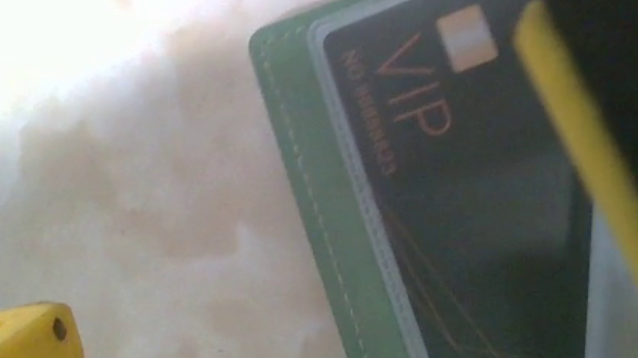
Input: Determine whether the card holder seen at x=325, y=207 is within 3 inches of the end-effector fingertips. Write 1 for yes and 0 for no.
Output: 1
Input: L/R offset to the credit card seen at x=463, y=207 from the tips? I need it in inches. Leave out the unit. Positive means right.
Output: +0.6
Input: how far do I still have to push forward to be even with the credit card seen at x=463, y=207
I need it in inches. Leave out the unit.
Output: 0.8
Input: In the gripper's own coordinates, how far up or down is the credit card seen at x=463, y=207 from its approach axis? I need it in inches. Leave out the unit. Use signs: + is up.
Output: +0.4
